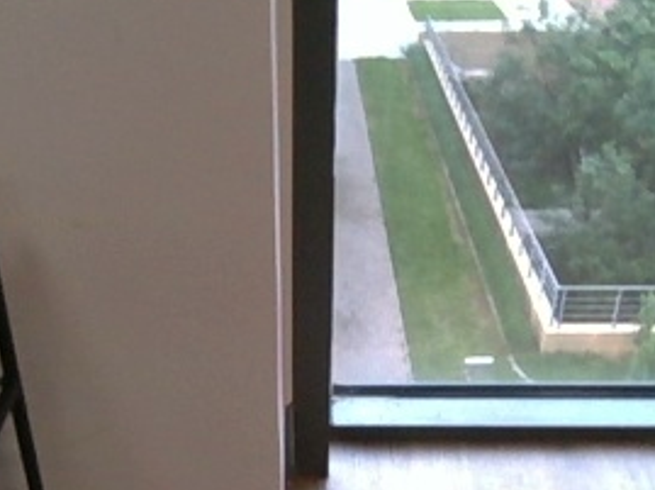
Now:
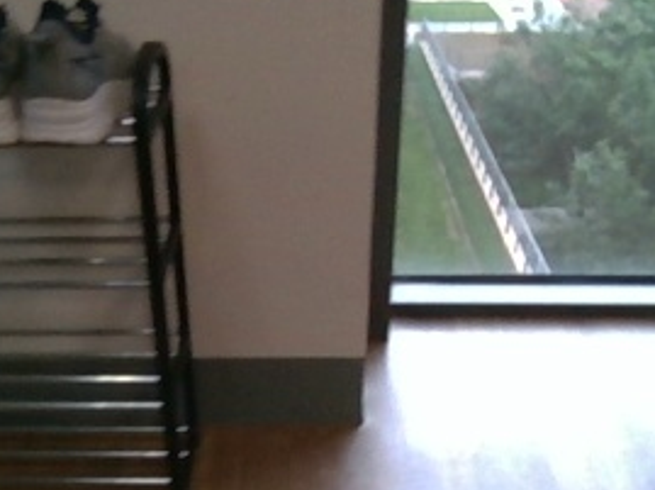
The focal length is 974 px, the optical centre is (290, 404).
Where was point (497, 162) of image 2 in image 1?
[502, 163]
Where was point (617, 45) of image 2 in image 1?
[623, 44]
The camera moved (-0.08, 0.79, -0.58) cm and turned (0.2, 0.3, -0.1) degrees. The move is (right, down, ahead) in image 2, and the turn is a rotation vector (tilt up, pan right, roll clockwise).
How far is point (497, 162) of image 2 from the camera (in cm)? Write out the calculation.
In image 1: (502, 163)
Lens distortion: small
Corrected for the turn = (502, 163) rotated by (-0.2, -0.3, 0.1) degrees = (497, 167)
Parallax in y = 167 − 162 = 5 px, too small to triangulate
Depth by eye ≈ 152.5 cm
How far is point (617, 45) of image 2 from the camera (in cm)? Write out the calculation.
In image 1: (623, 44)
Lens distortion: small
Corrected for the turn = (623, 44) rotated by (-0.2, -0.3, 0.1) degrees = (618, 49)
Parallax in y = 49 − 45 = 4 px, too small to triangulate
Depth by eye ≈ 143.9 cm
